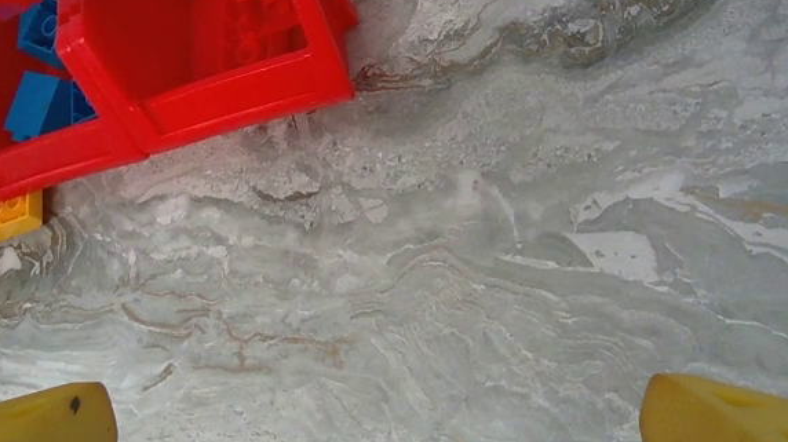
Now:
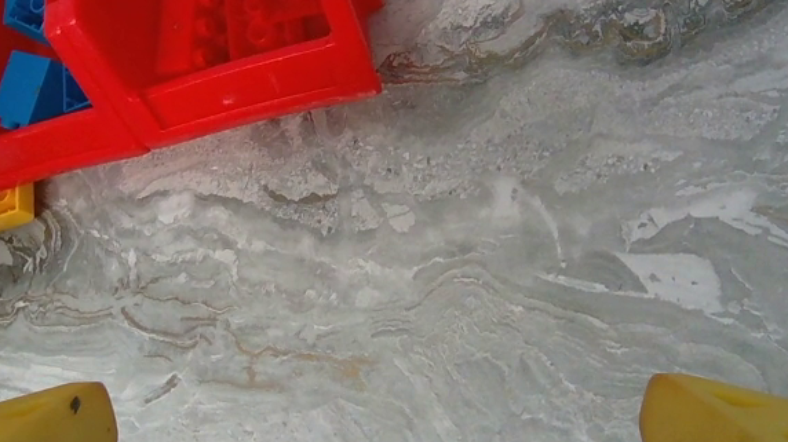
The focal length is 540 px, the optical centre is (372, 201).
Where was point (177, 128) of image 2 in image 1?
[173, 134]
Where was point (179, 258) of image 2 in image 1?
[176, 255]
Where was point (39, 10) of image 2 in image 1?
[50, 33]
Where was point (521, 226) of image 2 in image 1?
[481, 213]
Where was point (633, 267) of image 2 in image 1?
[580, 245]
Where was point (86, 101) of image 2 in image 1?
[91, 113]
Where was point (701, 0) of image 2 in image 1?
[633, 11]
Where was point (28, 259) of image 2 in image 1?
[35, 263]
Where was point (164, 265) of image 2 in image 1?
[162, 262]
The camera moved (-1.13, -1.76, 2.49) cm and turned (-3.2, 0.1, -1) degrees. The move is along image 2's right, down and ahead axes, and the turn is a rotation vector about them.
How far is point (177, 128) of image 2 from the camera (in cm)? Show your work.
Same point in image 1: (173, 134)
Lens distortion: small
With the camera's turn undone = (173, 134) rotated by (3.2, -0.1, 1) degrees = (172, 100)
Shift in y = 100 − 128 = -28 px
Pixels from centre = 100 − 201 = -101 px
Depth = (focal length × move down − pixels from centre × move ahead) ÷ shift = (540 × (-1.76) − (-101) × 2.49) ÷ (-28) = (-950.4 − (-251.49)) ÷ (-28) = -698.91 ÷ (-28) = 25.0 cm
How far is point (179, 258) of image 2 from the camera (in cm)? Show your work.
Same point in image 1: (176, 255)
Lens distortion: small
With the camera's turn undone = (176, 255) rotated by (3.2, -0.1, 1) degrees = (175, 221)
Shift in y = 221 − 258 = -37 px
Pixels from centre = 221 − 201 = 20 px
Depth = (focal length × move down − pixels from centre × move ahead) ÷ shift = (540 × (-1.76) − 20 × 2.49) ÷ (-37) = (-950.4 − 49.8) ÷ (-37) = -1000.2 ÷ (-37) = 27.0 cm
